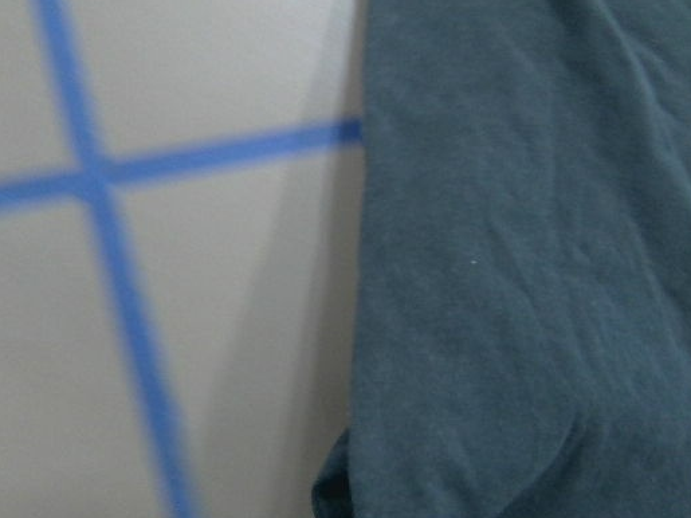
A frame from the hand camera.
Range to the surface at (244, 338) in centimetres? 19.8 cm.
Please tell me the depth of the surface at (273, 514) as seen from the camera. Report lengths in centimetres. 18.5 cm.
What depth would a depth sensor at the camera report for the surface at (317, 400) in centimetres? 19.6 cm.
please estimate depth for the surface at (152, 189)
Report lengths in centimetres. 20.5 cm.
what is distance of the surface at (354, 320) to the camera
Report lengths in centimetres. 20.6 cm.
